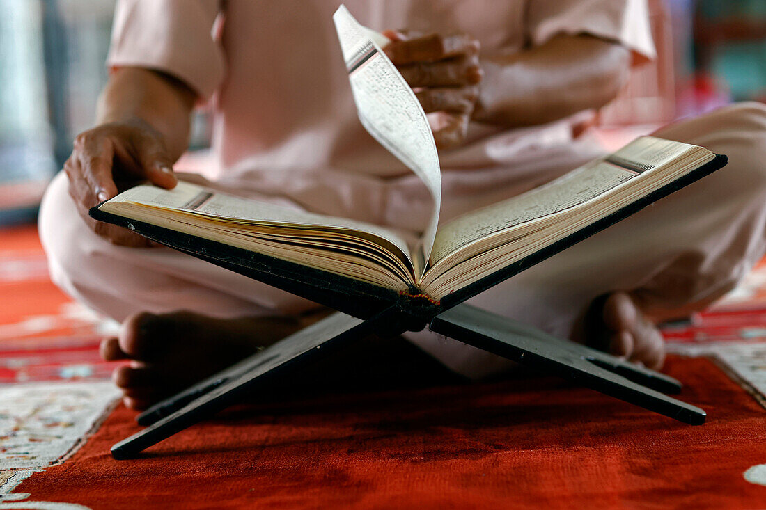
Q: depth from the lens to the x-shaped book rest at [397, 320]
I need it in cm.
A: 53.0 cm
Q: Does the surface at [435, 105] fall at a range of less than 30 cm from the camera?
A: no
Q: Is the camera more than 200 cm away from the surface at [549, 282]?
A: no
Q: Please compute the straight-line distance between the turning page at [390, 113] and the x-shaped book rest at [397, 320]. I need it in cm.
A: 12.5 cm
